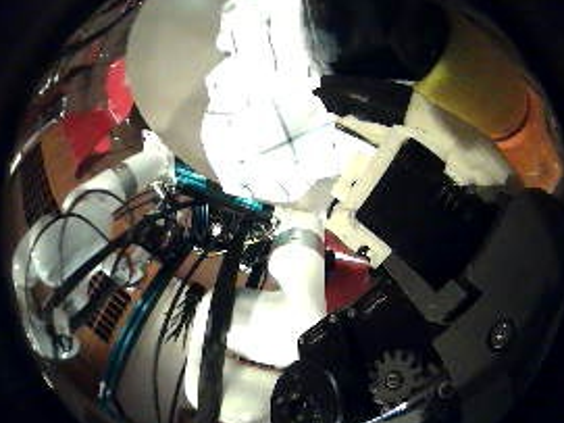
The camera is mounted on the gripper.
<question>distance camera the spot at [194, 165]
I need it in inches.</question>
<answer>Around 12.3 inches.</answer>
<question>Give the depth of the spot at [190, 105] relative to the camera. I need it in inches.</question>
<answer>It's roughly 9.6 inches from the lens.</answer>
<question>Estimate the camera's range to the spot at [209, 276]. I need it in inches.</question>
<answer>I'd say 100.4 inches.</answer>
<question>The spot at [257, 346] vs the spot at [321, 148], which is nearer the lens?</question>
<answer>The spot at [257, 346].</answer>
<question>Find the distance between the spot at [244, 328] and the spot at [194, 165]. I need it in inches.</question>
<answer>Roughly 12.5 inches in a straight line.</answer>
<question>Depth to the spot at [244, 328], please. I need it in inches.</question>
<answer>About 6.2 inches from the camera.</answer>
